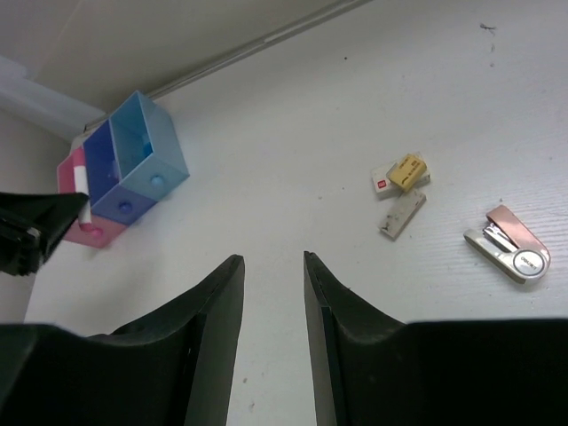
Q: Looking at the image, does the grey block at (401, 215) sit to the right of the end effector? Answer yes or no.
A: yes
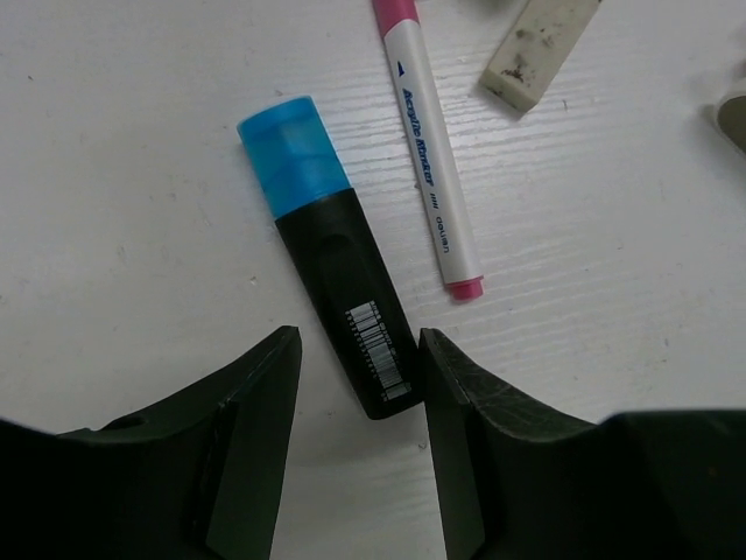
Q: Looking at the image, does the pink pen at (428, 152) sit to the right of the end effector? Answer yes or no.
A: yes
